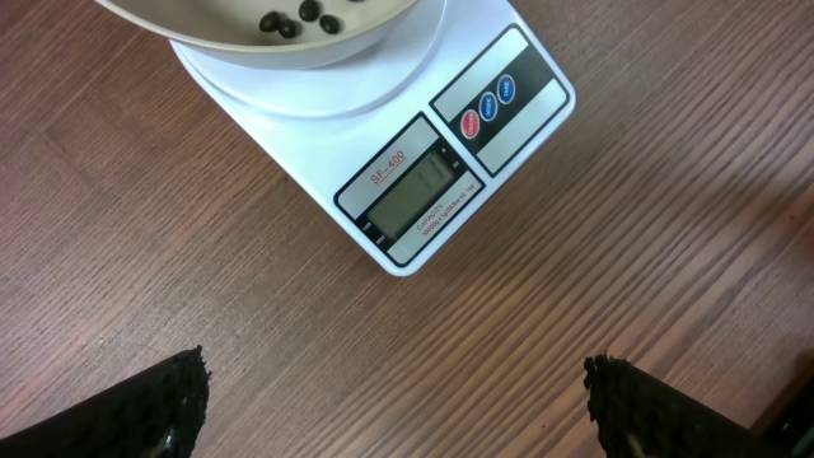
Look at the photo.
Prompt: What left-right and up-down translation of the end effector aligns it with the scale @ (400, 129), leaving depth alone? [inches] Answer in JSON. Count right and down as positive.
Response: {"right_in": -0.2, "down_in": -0.9}

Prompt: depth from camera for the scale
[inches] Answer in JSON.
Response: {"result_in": 8.6}

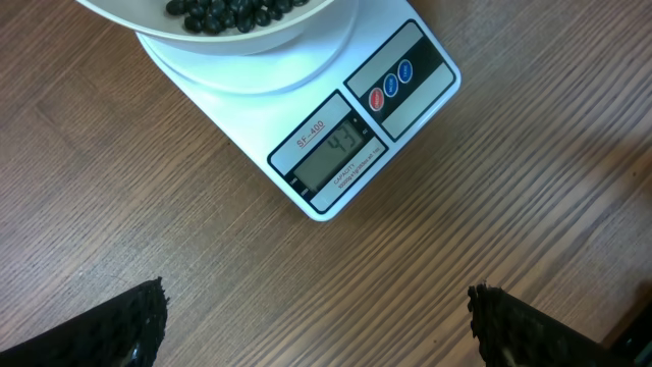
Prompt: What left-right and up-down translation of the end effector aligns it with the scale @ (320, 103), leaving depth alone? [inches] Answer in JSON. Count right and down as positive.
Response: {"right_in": -0.2, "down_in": -0.9}

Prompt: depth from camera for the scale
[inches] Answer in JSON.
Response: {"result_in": 8.7}

